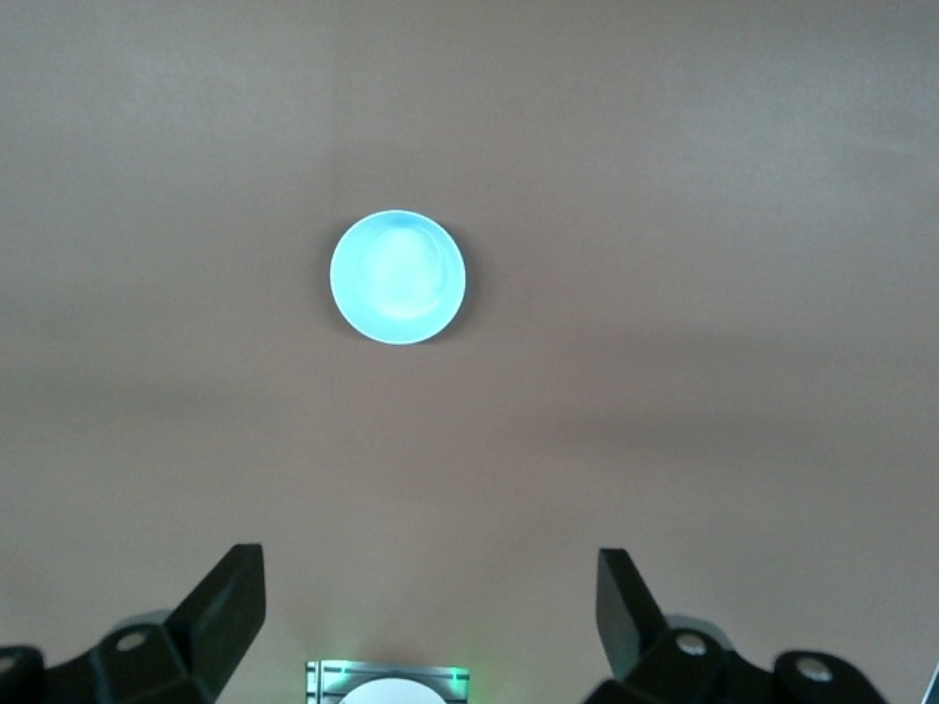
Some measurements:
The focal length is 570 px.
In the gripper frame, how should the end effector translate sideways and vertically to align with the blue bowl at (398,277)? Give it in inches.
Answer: left 2.2 inches and up 3.5 inches
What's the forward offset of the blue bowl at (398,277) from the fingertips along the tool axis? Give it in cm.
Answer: 39.3 centimeters
